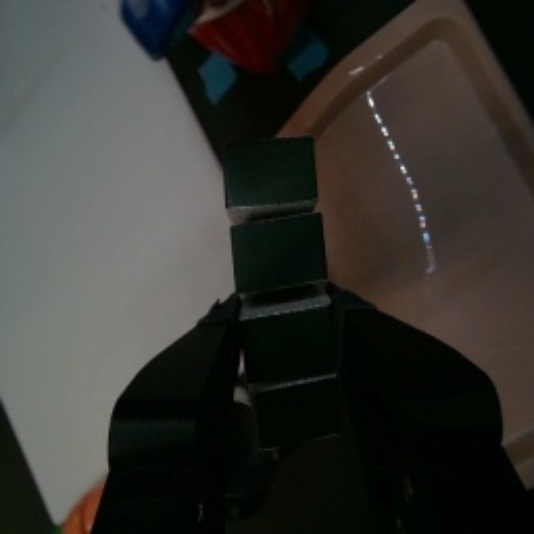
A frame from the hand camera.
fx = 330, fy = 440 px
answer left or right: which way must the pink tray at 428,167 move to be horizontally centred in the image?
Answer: left
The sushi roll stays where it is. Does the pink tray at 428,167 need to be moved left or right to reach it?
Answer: left
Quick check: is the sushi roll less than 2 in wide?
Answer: yes
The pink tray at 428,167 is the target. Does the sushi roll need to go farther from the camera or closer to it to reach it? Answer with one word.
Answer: farther
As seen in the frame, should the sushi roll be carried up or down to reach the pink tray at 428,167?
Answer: up
